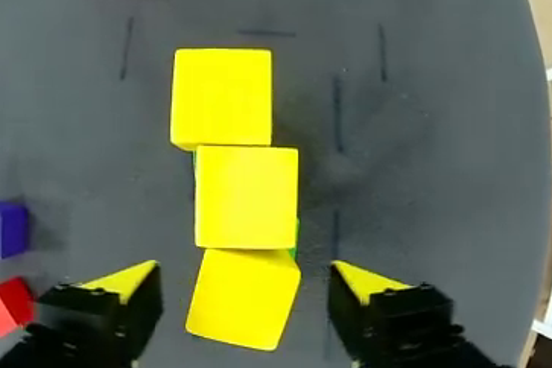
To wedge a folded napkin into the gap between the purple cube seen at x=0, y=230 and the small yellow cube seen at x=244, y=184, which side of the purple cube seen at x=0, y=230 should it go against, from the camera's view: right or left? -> Right
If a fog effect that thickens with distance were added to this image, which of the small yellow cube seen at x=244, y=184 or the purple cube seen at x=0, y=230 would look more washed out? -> The purple cube
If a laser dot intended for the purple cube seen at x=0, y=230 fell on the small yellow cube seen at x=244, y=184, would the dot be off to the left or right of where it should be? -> Right
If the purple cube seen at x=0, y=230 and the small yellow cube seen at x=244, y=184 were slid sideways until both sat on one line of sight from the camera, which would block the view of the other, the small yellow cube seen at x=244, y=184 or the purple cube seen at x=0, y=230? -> The small yellow cube
